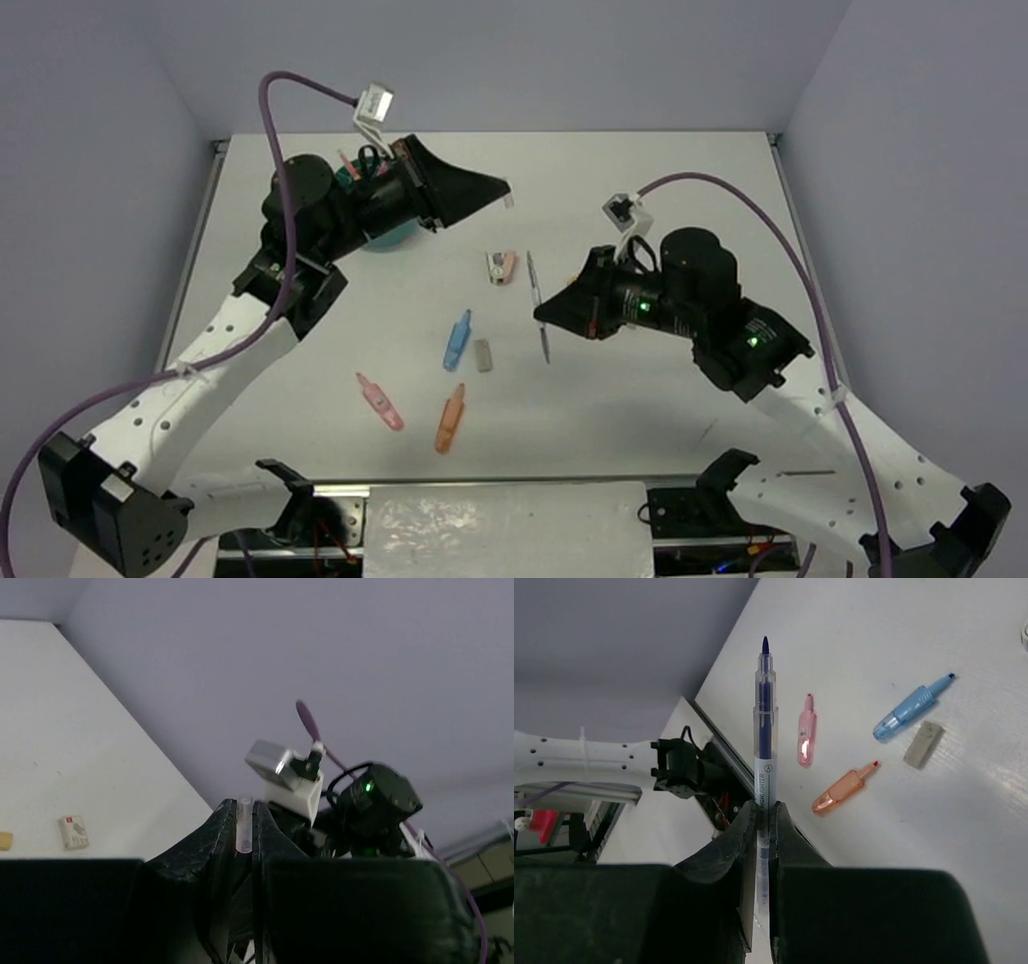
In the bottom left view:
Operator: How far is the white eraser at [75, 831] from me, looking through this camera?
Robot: about 19.5 inches
